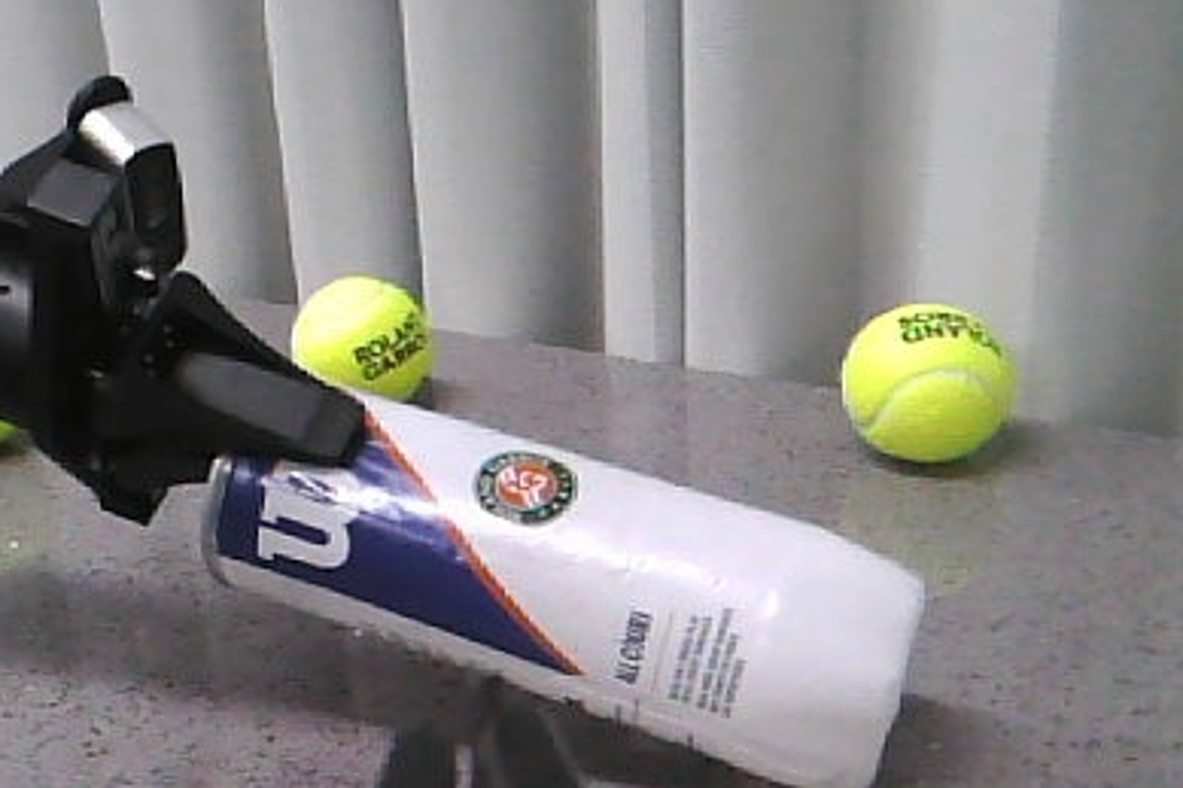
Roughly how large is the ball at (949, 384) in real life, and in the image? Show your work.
Physical span ≈ 6.7 cm
Edges: (843, 384), (1014, 384)
Span in the image = 1014 − 843 = 171 px
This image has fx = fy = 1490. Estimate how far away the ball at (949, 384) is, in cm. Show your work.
Depth = focal length × physical span / span in the image = 1490 × 6.7 / 171 = 58.4 cm
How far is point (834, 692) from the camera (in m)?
0.39
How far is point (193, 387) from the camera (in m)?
0.44
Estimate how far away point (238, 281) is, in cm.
92.8
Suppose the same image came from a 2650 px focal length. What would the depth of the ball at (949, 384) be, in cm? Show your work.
Depth = focal length × physical span / span in the image = 2650 × 6.7 / 171 = 103.8 cm
